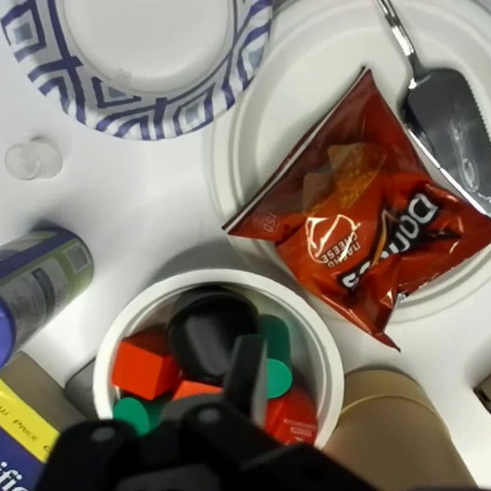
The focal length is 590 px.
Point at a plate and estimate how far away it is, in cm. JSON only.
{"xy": [144, 69], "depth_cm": 37.2}
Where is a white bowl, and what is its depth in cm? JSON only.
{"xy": [277, 300], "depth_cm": 36.4}
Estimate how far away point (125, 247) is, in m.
0.40
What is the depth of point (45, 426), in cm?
38.9
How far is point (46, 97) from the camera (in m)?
0.34
